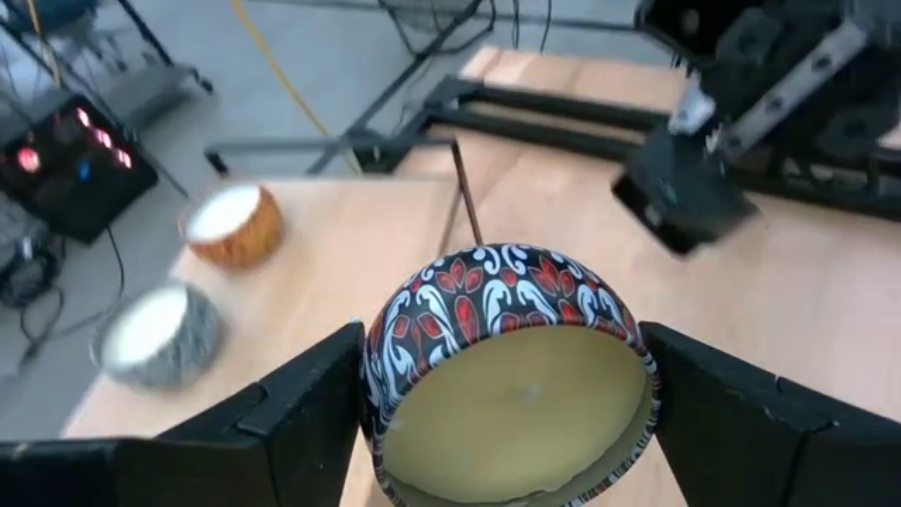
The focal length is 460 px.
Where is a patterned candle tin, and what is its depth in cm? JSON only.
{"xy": [510, 369], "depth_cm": 8.3}
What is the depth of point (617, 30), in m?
2.079
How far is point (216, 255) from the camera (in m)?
0.291
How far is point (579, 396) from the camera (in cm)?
9.0
